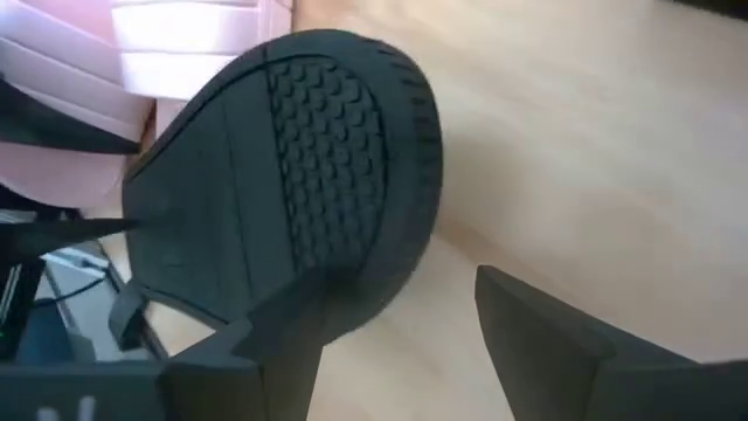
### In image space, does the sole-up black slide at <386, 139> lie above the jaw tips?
Yes.

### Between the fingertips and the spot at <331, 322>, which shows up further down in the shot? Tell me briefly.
In the shot, the spot at <331, 322> appears further down.

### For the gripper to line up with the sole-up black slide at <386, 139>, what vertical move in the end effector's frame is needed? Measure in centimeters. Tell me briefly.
I'd say 4 centimeters up.

